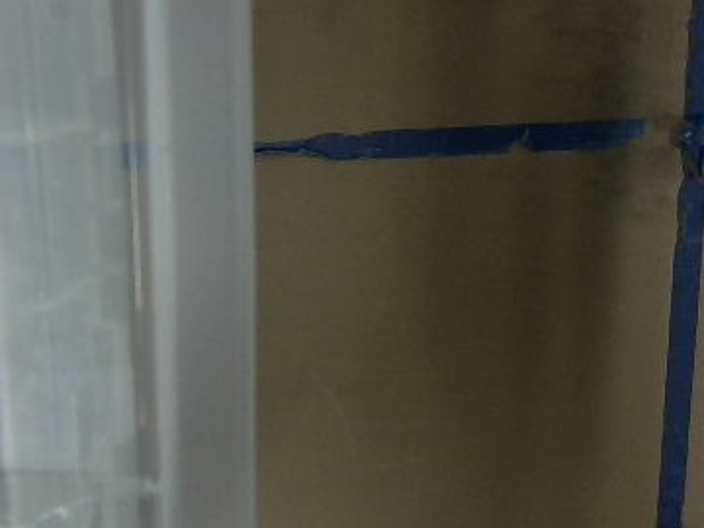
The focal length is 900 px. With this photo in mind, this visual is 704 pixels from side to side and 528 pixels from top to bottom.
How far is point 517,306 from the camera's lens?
0.33 meters

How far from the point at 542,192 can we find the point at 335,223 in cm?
7.4

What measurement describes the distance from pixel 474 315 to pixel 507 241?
1.18 inches

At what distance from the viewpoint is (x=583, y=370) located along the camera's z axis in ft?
1.12

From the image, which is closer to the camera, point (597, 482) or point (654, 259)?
point (654, 259)

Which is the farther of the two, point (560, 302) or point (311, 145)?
point (560, 302)

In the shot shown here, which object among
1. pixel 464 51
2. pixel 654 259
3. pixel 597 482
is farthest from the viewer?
pixel 597 482

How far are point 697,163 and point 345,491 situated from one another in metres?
0.18

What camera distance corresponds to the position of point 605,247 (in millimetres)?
330

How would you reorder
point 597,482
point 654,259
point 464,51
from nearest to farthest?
1. point 464,51
2. point 654,259
3. point 597,482

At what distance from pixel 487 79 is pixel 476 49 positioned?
0.43 inches

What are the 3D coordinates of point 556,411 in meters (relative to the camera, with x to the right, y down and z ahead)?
(0.077, 0.055, 0.347)

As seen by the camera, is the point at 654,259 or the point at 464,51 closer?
the point at 464,51

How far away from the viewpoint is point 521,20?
1.004 feet

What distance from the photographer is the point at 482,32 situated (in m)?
0.31

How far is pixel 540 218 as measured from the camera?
0.33 m

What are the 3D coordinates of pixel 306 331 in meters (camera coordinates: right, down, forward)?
(-0.017, 0.025, 0.333)

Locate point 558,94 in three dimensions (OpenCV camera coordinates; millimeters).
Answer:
(71, -59, 313)

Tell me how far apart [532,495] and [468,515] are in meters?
0.03

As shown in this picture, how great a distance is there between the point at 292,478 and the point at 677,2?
22.0cm

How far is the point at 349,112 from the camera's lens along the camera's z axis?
1.021 ft

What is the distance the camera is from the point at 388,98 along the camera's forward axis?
12.23 inches

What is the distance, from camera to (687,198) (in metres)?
0.33
